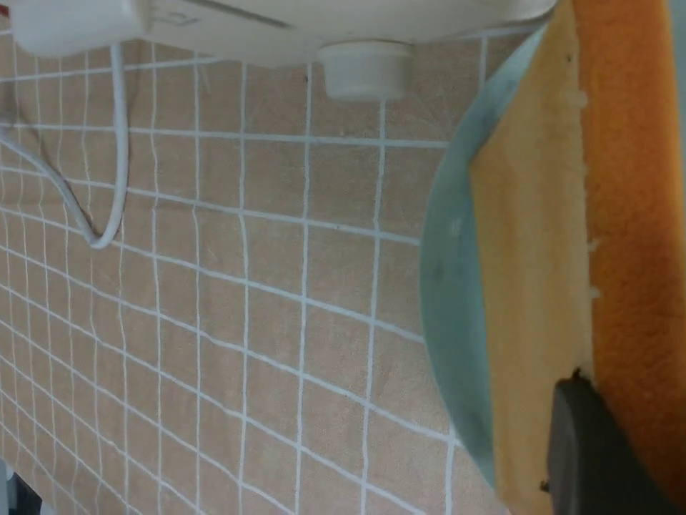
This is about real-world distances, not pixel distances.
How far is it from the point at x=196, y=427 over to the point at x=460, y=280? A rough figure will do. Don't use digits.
twenty-five centimetres
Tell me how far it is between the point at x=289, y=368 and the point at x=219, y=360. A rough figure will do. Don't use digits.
seven centimetres
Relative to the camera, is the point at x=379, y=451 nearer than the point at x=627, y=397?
nope
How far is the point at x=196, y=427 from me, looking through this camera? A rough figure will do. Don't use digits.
forty-three centimetres
